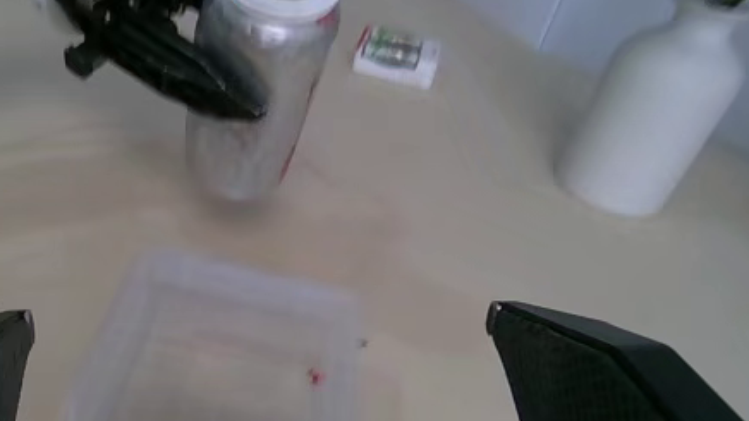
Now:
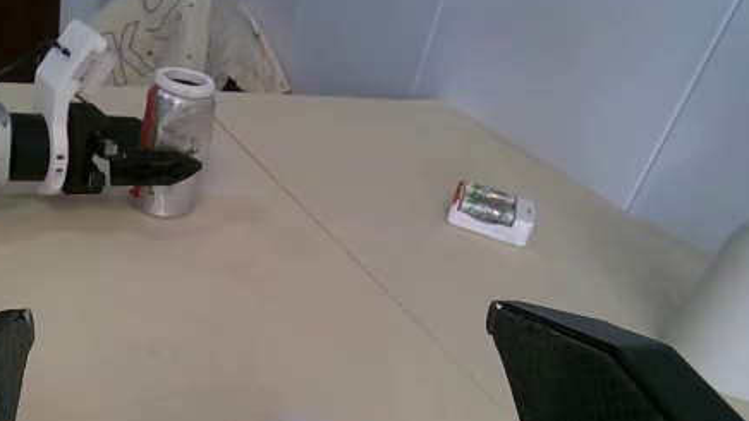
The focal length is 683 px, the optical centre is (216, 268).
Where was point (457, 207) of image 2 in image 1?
[361, 53]
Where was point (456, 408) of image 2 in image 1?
[339, 241]
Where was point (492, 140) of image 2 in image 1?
out of view
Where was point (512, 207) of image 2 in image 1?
[417, 49]
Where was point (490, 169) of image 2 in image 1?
[403, 16]
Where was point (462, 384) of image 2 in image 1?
[349, 219]
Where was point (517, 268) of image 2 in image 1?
[419, 110]
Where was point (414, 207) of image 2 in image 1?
hidden
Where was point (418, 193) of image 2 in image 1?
hidden
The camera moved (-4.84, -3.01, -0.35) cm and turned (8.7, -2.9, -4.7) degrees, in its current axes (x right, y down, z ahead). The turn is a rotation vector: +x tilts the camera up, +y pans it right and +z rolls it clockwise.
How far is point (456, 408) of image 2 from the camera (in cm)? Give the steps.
Same point in image 1: (339, 241)
Lens distortion: small
With the camera's turn undone = (339, 241) rotated by (-8.7, 2.9, 4.7) degrees = (374, 357)
Disparity in x = 374 − 456 = -82 px
Pixels from centre = 374 − 216 = 158 px
Depth = (focal length × move right − pixels from centre × move ahead) / disparity = (683 × (-4.84) − 158 × (-0.35)) / (-82) = (-3305.72 − (-55.3)) / (-82) = -3250.42 / (-82) = 39.6 cm
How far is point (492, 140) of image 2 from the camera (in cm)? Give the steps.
Same point in image 1: out of view, so can't triangulate
Depth by eye ≈ 83.9 cm
